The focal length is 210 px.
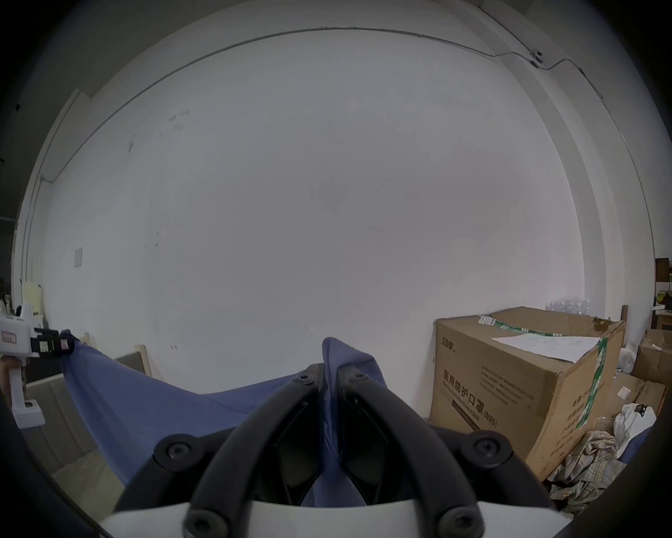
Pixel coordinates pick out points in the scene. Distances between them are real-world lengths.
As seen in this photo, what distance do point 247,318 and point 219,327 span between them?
153 mm

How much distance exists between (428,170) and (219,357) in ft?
4.229

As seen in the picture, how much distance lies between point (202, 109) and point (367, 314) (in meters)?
1.535

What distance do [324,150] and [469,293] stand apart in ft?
2.992

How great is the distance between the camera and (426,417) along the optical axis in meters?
0.777

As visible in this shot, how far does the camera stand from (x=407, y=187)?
2.743 feet

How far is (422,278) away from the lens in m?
0.817

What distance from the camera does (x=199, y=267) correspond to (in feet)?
2.728

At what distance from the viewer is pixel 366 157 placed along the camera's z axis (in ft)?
2.781

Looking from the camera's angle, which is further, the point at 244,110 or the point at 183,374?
the point at 244,110

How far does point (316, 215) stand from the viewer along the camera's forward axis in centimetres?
83.8

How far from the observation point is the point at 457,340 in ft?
2.056

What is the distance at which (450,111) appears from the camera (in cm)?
85.3

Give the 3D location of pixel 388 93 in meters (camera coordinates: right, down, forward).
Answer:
(0.287, -0.960, 0.868)

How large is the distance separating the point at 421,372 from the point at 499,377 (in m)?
0.457

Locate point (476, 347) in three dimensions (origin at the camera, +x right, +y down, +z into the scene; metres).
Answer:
(0.418, 0.228, 0.502)

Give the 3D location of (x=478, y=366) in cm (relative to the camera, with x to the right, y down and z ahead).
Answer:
(42.1, 28.4, 48.1)

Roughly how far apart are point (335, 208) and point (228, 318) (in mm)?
656

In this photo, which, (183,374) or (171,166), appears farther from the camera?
(171,166)

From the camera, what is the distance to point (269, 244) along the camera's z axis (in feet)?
2.737
